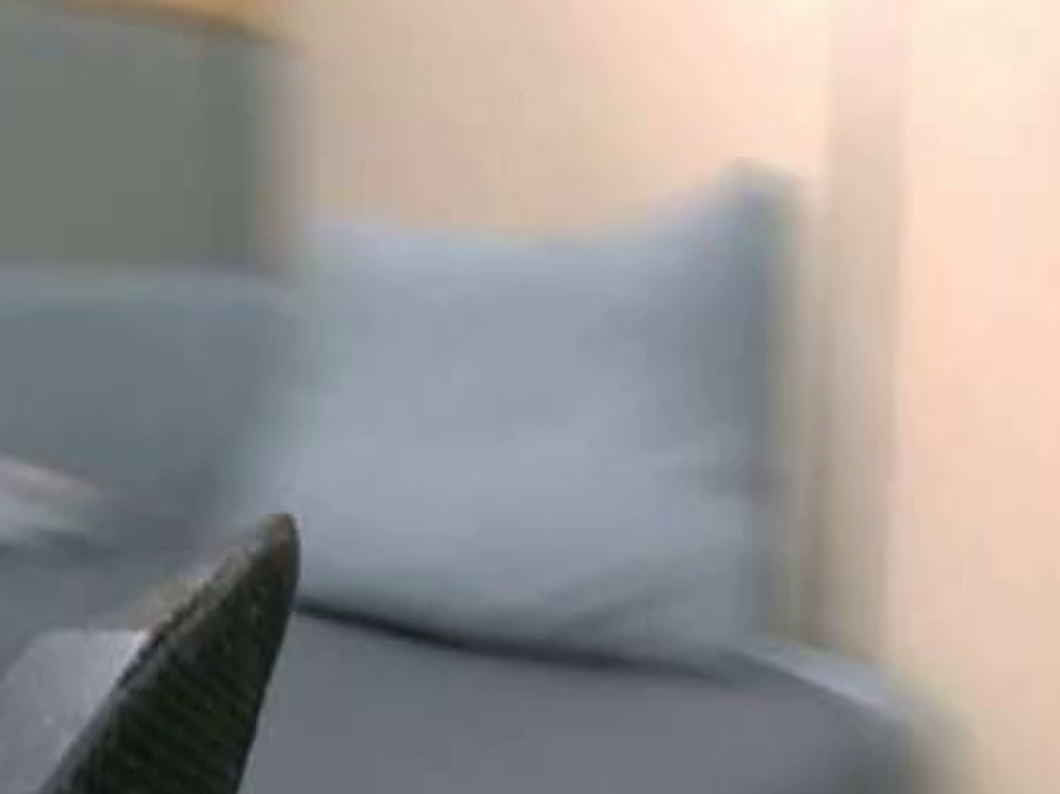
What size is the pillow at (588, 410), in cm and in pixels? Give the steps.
Actual span ≈ 57.6 cm
Opposite edges: (269, 394), (765, 420)
Span in the image = √((765 - 269)² + (420 - 394)²) = 497 px
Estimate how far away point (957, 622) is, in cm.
96.3
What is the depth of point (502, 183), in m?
1.35
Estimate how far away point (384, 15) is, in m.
1.49
